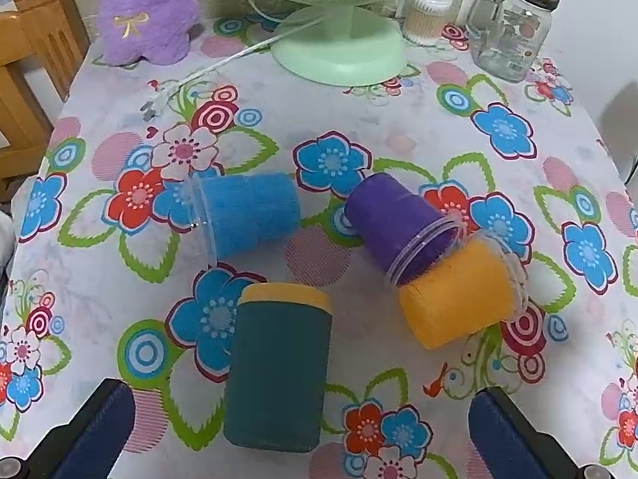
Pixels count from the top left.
1. Look at the cotton swab jar. Is the orange cup at 460,299 farther from the camera than that, or closer?
Closer.
2. In this photo, which way must the cotton swab jar travel vertically to reach the dark green cup at 278,375: up or down?
Down.
3. Does the cotton swab jar need to be pushed right or left to be horizontally centred in the photo?
Left.
4. The cotton swab jar: which way does the blue cup at 249,213 have to move to get there, right or left?
Right.
5. To get to the dark green cup at 278,375, must the orange cup at 460,299 move right or left in the picture?
Left.
